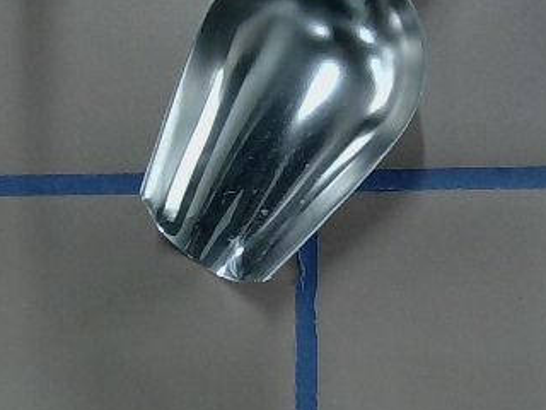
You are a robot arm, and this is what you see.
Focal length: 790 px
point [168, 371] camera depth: 36.3 cm.
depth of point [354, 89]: 34.1 cm.
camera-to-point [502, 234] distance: 35.2 cm.
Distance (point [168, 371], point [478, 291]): 14.7 cm.
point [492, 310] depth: 34.9 cm.
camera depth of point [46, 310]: 37.3 cm.
